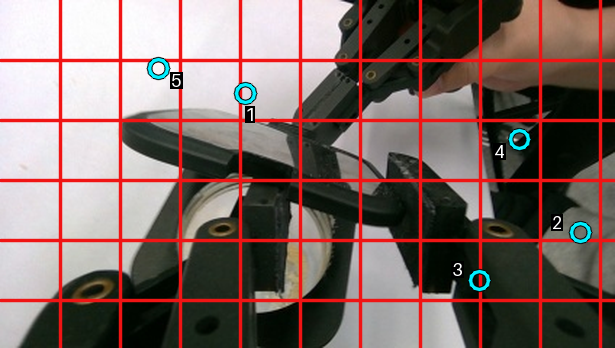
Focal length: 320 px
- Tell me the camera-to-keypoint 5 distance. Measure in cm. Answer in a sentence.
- From where the picture was taken, keypoint 5 is about 26.5 cm away.
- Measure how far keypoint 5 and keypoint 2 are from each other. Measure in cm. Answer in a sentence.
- In the real scene, keypoint 5 and keypoint 2 are separated by 40.4 cm, point to point.
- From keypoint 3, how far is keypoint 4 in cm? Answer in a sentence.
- Between keypoint 3 and keypoint 4, the distance is 149.0 cm.
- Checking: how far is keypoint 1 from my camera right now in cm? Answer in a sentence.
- In this image, the depth of keypoint 1 is roughly 27.1 cm.
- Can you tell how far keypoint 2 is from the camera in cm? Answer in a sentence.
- Keypoint 2 lies at roughly 28.7 cm from the camera.
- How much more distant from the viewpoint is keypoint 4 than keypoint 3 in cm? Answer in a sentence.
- Depth-wise, keypoint 4 exceeds keypoint 3 by 122.1 cm.
